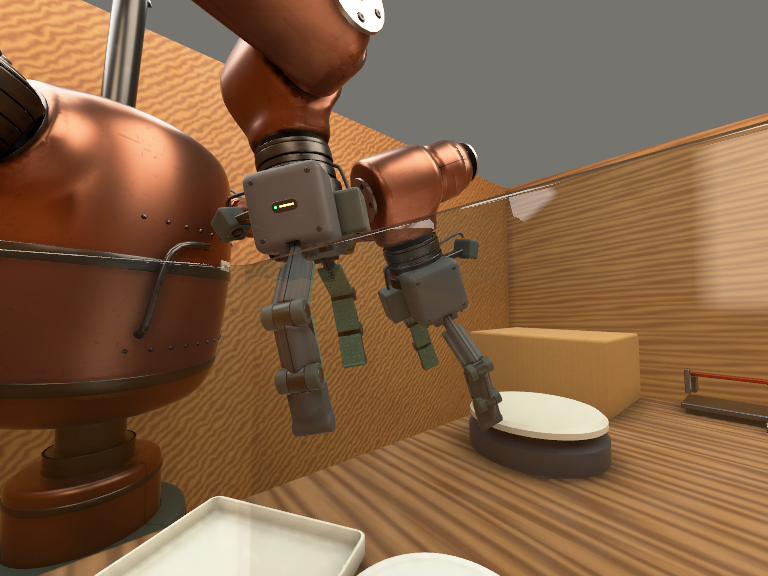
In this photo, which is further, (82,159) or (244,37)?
(82,159)

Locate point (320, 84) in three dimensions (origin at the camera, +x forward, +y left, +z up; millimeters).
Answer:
(235, 45, 145)

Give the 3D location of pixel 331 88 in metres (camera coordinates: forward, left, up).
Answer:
(0.244, 0.039, 0.148)

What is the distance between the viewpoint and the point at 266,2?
0.187m

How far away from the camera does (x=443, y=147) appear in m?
0.348

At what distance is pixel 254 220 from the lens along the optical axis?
236 millimetres

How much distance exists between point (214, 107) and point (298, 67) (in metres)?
1.129

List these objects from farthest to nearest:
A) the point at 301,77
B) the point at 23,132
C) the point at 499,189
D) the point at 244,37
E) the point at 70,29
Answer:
the point at 499,189
the point at 70,29
the point at 23,132
the point at 301,77
the point at 244,37

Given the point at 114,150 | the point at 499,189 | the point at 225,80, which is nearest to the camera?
the point at 225,80

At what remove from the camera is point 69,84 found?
881mm

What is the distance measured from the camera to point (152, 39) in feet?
3.306

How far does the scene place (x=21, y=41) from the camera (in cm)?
82.6

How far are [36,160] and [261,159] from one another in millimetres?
366

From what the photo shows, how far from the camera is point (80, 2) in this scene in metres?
0.902

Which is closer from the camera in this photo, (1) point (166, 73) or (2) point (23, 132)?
(2) point (23, 132)

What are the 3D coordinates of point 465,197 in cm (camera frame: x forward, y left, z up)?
(204.4, -50.6, 56.1)

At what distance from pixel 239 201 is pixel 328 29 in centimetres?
65.2

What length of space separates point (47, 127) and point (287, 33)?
0.412 m

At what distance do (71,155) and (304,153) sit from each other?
1.277 feet

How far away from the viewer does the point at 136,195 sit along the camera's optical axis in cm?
47.0

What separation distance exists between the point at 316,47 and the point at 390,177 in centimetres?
12.2

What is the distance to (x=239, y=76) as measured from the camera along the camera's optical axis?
0.247m
